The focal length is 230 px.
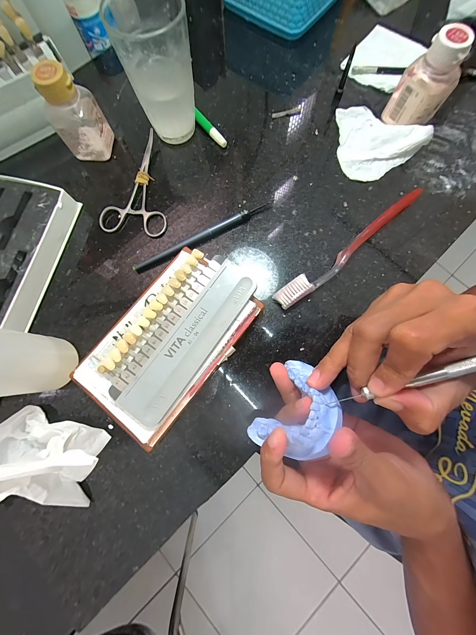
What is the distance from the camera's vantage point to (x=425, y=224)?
0.779 ft

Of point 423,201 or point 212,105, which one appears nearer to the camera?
point 423,201

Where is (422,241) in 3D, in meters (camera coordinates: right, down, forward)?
(0.188, -0.078, 0.234)

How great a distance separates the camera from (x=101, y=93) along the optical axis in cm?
33.6

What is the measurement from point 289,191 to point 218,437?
255 mm

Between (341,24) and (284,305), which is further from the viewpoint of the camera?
(341,24)

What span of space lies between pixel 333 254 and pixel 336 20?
0.339 meters

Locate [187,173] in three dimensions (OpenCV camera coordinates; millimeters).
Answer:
(-56, -159, 256)

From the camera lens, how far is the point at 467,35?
19.4cm

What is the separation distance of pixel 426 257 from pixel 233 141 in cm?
24.1

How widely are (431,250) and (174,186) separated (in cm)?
27.7

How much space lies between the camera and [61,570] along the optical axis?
177 millimetres

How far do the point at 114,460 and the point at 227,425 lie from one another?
0.330 feet

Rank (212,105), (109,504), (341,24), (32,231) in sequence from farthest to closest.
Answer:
(341,24) > (212,105) > (32,231) > (109,504)

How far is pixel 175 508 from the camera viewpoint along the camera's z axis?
188 mm

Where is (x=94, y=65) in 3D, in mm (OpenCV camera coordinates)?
(-194, -339, 311)

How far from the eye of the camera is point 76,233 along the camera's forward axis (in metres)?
0.244

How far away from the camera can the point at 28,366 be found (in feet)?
0.549

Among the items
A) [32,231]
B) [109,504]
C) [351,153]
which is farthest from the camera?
[351,153]

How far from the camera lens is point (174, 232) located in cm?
24.2

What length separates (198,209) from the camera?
24.7cm

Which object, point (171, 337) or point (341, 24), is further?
point (341, 24)

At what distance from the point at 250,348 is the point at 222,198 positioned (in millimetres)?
164
